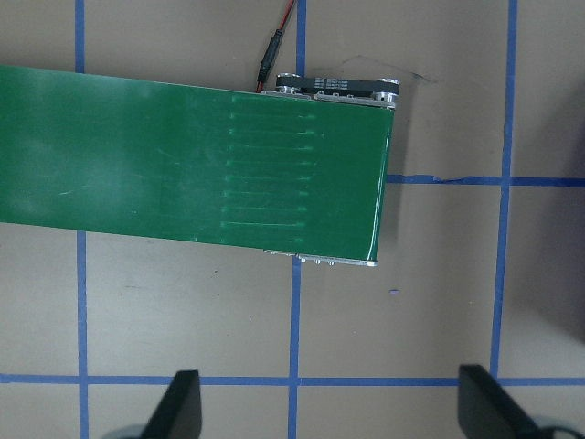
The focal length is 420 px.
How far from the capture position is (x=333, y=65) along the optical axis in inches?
18.56

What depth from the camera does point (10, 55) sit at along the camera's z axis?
45.9 cm

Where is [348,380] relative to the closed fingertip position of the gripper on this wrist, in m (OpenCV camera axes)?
(0.049, 0.133, 0.340)

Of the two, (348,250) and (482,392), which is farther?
(348,250)

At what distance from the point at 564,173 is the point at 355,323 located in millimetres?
299

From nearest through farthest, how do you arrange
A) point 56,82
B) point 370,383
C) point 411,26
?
1. point 56,82
2. point 411,26
3. point 370,383

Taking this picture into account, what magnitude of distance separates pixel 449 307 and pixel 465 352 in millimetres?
59

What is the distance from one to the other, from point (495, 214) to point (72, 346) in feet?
1.681

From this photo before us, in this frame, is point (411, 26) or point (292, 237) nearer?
point (292, 237)

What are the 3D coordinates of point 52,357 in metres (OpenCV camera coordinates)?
(-0.284, 0.162, 0.486)

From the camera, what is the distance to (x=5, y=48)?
45.8 centimetres

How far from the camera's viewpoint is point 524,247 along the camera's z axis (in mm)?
493

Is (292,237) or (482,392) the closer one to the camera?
(482,392)

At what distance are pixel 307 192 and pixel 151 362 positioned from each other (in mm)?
275

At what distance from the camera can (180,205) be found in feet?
1.350

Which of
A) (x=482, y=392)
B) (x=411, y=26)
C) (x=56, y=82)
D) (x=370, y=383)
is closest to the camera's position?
(x=482, y=392)

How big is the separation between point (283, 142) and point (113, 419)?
380 mm

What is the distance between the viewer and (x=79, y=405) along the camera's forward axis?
19.35 inches

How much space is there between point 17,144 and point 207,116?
0.606ft

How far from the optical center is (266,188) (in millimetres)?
413

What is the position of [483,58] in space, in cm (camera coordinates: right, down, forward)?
(20.9, -17.9, 47.6)

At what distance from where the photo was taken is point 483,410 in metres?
0.126

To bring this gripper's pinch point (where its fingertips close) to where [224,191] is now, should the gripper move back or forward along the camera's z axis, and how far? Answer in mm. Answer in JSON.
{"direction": "forward", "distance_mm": 252}

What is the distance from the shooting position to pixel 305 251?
0.417 meters

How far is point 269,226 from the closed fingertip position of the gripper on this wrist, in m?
0.263

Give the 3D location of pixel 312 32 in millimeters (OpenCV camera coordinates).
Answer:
(16, -204, 468)

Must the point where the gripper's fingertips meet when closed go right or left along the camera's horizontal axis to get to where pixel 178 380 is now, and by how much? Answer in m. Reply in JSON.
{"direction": "left", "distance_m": 0.049}
